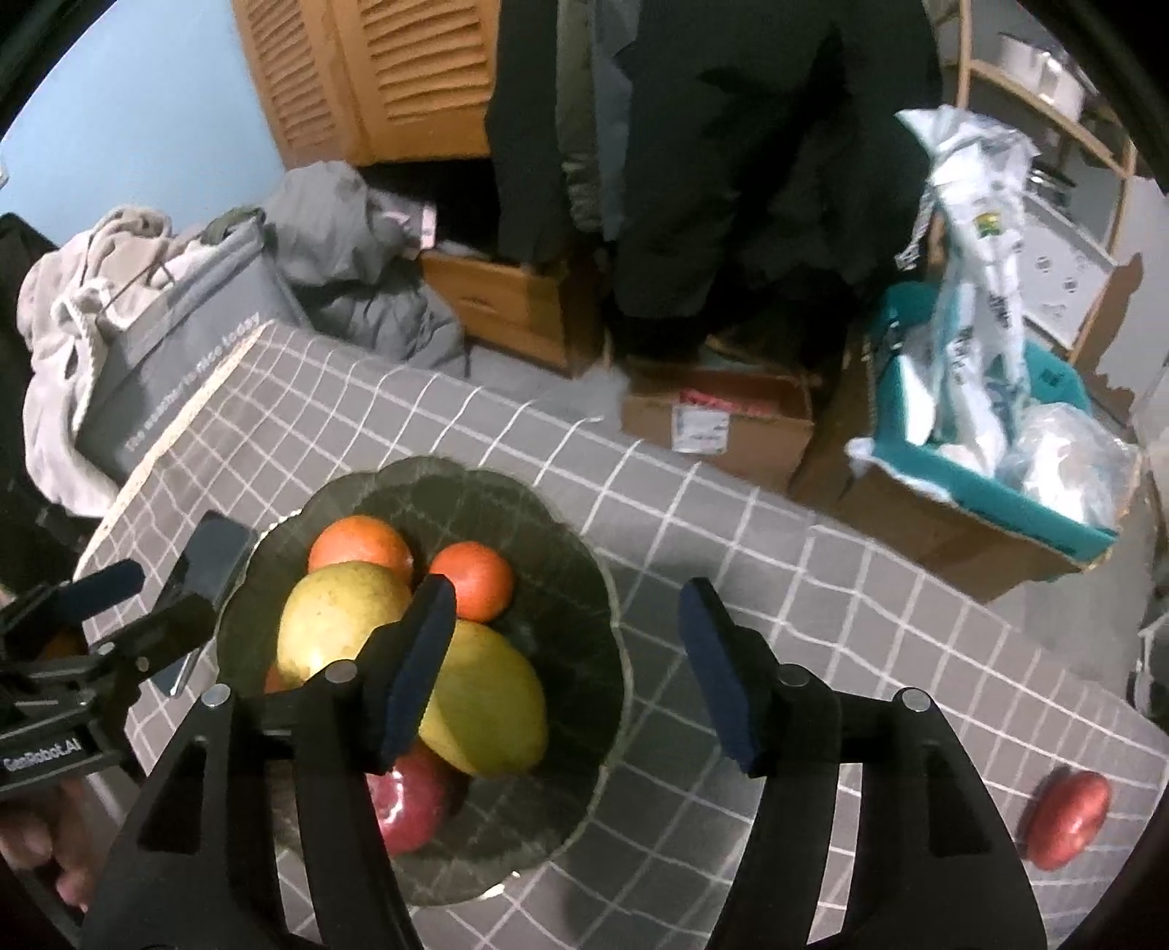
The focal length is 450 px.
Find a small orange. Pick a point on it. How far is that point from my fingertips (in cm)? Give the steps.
Where the fingertips would meet: pixel (569, 597), depth ≈ 12.9 cm
Small orange: pixel (481, 575), depth ≈ 22.8 cm
Ahead = object depth - fingertip depth = 22.8 - 12.9 = 9.9 cm
Right of the fingertips ≈ -4.5 cm
Down from the fingertips ≈ 1.7 cm
Straight-line distance = √(ahead² + right² + down²) = √(9.9² + (-4.5)² + 1.7²) = 11.0 cm
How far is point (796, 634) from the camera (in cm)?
20.0
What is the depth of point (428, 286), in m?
0.827
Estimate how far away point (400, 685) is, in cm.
7.3
